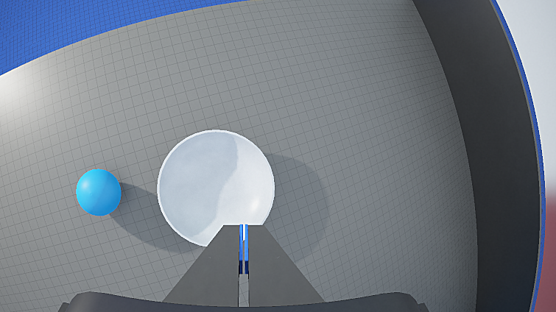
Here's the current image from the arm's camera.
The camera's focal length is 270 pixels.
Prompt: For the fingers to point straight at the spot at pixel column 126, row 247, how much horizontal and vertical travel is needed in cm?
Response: 18.2 cm to the left, 20.4 cm down

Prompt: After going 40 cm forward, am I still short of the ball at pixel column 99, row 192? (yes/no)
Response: no

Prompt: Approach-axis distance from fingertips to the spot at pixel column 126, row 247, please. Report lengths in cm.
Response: 19.7 cm

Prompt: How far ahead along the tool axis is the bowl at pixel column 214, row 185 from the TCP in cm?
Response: 26.6 cm

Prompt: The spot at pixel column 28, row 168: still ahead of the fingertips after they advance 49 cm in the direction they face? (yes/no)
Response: no

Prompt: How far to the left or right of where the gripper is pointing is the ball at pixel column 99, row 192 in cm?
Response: 18.7 cm to the left

